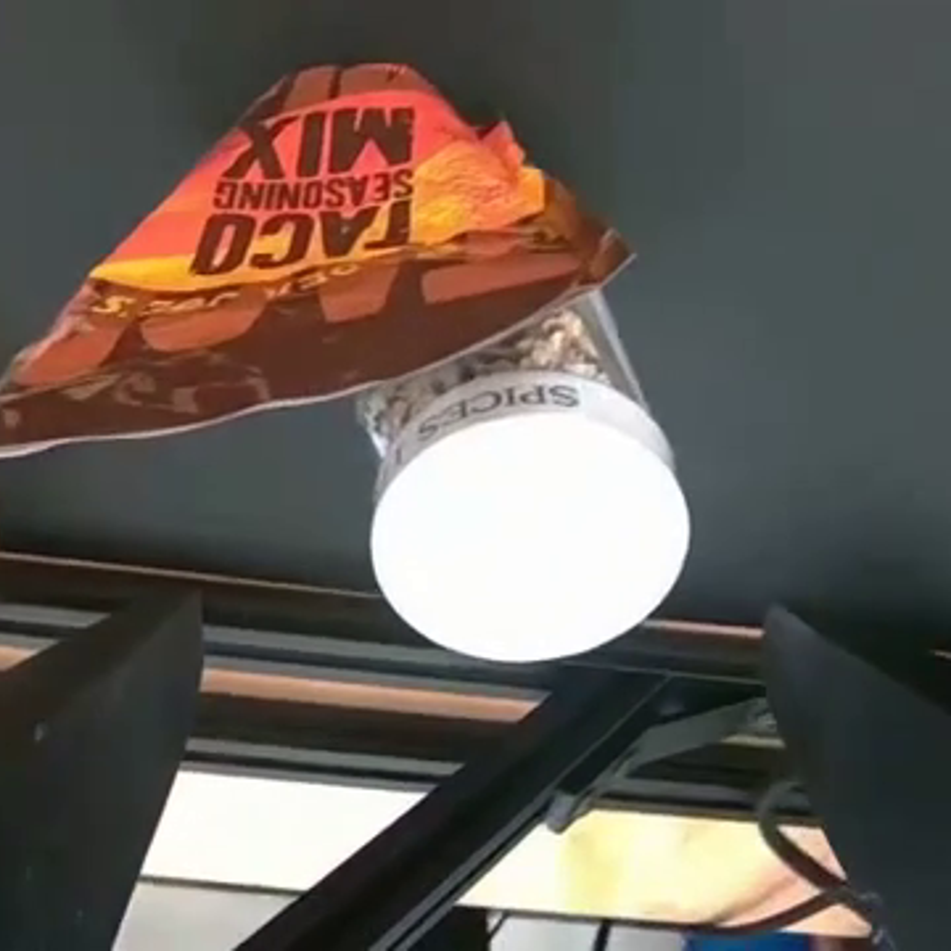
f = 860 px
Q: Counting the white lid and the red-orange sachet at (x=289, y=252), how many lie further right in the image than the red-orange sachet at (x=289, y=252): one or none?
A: One.
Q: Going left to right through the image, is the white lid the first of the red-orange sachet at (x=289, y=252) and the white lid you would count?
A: No.
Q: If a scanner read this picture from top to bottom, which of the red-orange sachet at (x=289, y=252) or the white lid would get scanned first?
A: The red-orange sachet.
